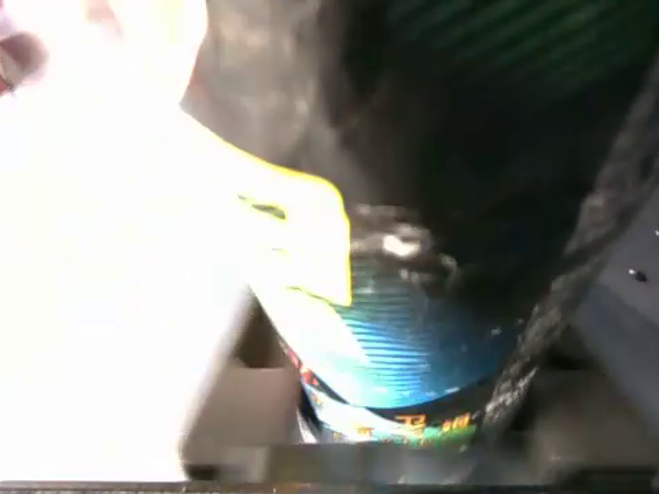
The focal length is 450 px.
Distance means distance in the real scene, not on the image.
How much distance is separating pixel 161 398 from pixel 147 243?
0.085 m

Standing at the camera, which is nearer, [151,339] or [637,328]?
[637,328]

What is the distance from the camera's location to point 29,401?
0.207 meters

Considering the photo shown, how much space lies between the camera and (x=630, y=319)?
0.539 feet

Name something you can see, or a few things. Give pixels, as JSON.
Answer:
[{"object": "chip can", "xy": [393, 371]}]

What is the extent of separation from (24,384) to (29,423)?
1.9 cm

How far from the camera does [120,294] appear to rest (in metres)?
0.231

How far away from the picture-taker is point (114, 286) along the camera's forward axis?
23.5 centimetres

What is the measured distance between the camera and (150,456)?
182mm

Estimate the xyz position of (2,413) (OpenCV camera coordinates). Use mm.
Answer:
(-141, 72, 205)

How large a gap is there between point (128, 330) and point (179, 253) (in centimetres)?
4.4

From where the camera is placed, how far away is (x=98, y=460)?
0.186 m

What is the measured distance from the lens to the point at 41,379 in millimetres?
212

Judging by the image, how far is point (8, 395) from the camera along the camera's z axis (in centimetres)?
20.9

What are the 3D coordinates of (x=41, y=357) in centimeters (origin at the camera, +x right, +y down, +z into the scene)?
(-13.3, 5.1, 21.8)

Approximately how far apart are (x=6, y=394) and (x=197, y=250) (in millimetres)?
102
